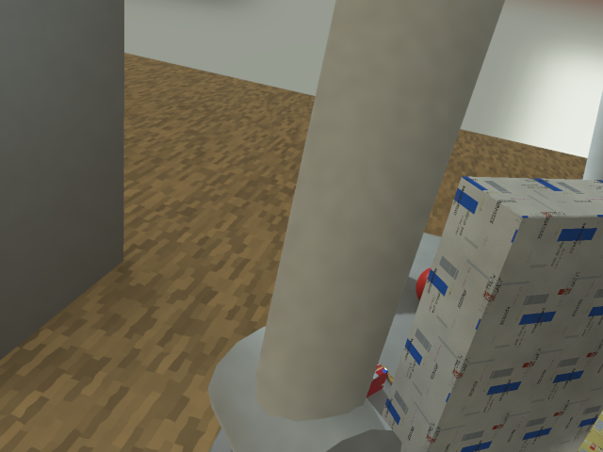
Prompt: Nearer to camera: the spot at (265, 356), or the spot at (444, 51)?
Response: Going with the spot at (444, 51).

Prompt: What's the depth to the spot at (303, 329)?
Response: I'd say 26.8 centimeters.

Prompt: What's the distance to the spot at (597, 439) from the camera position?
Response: Close to 50.7 centimeters.

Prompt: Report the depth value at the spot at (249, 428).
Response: It's about 30.6 centimeters away.

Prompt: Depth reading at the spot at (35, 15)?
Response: The depth is 113.1 centimeters.

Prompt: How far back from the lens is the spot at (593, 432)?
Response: I'd estimate 51.4 centimeters.

